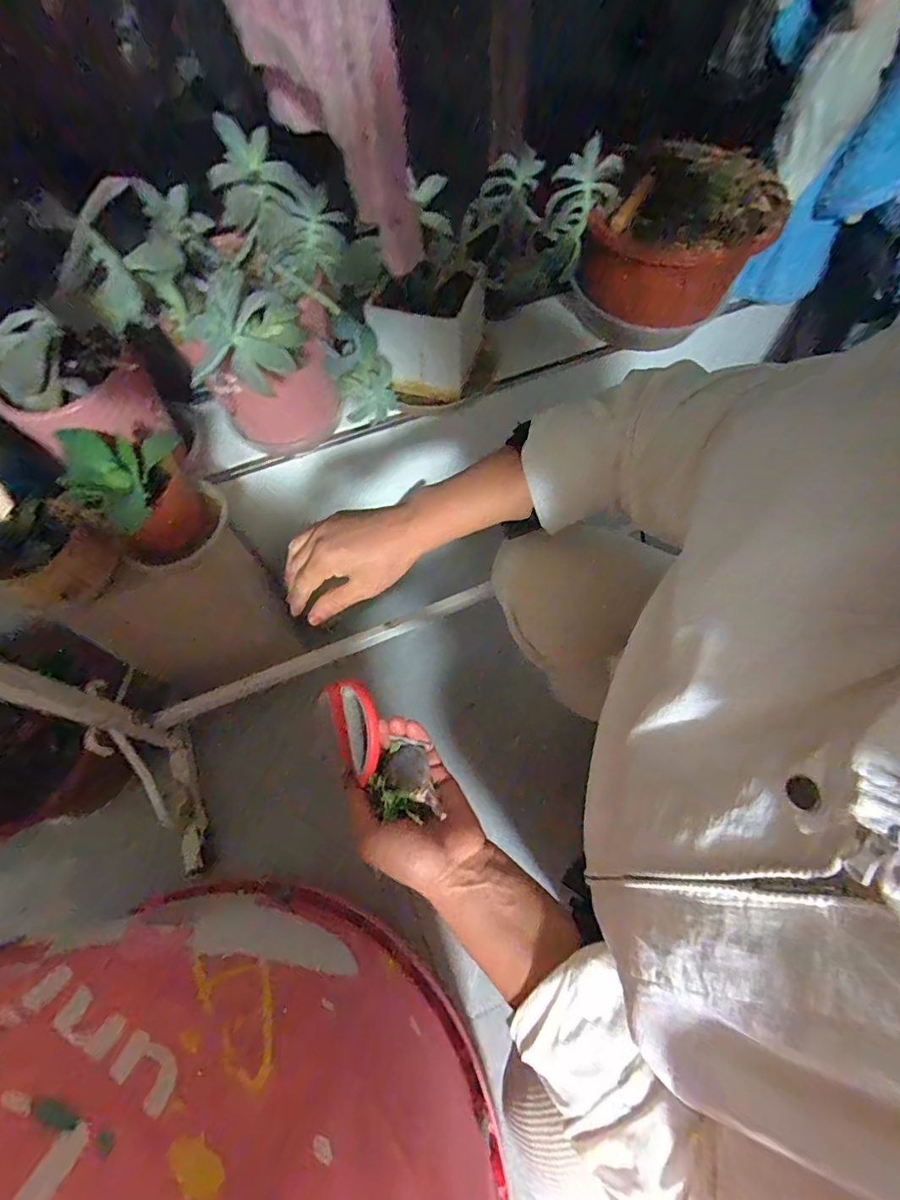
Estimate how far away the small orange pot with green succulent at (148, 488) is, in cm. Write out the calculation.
Opposite edges: (69, 498), (211, 498)
True size ~ 16.0 cm
Size in pixels = 211 - 69 = 142 px
Focal length ~ 470 px
Distance = focal length * true size / size in pixels = 470 * 16.0 / 142 = 53.0 cm
